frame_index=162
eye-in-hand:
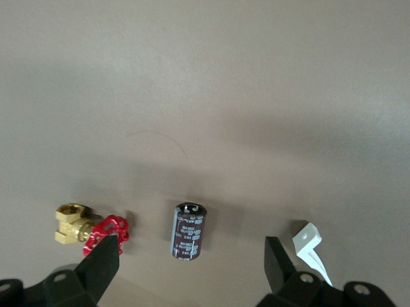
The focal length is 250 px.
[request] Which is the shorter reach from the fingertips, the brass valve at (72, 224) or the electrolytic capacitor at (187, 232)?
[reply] electrolytic capacitor
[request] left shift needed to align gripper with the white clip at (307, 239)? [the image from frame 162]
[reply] No.
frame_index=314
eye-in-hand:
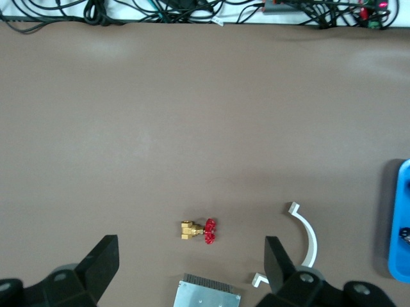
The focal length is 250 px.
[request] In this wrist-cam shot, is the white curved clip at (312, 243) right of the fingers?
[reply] Yes.
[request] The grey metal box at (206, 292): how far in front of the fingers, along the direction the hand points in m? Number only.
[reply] 0.322
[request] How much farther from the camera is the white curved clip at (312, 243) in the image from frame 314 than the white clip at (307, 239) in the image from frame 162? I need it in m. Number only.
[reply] 0.305
